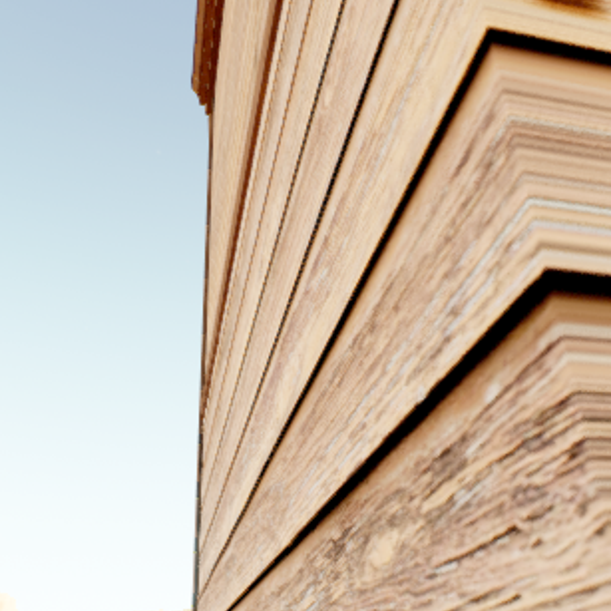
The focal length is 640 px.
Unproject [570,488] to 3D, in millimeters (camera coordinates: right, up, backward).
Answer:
(163, -113, -376)

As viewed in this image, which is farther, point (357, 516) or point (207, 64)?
point (207, 64)

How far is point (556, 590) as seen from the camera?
0.38m

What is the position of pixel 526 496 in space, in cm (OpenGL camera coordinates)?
(15, -13, -42)

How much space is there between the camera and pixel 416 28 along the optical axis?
742mm

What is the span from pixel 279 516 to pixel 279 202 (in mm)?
778

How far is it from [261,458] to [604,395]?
131 cm

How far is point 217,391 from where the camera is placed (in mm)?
3225

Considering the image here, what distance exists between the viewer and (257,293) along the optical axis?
1.94m

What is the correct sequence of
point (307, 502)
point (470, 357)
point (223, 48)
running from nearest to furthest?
1. point (470, 357)
2. point (307, 502)
3. point (223, 48)

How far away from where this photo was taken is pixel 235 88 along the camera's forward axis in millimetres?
3417

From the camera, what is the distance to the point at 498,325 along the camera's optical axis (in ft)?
1.60

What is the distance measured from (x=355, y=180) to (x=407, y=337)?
1.12ft

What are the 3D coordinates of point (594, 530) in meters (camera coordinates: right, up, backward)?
(0.17, -0.13, -0.35)

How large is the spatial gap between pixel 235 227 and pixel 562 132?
2184 mm

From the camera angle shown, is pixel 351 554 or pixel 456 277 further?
pixel 351 554

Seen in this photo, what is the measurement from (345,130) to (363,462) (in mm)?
527

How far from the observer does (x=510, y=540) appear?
17.1 inches

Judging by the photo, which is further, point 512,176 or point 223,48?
point 223,48

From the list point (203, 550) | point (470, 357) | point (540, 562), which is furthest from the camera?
point (203, 550)

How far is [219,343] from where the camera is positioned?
130 inches

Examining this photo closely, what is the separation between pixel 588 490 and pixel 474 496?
14 centimetres

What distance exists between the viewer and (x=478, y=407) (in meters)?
0.50
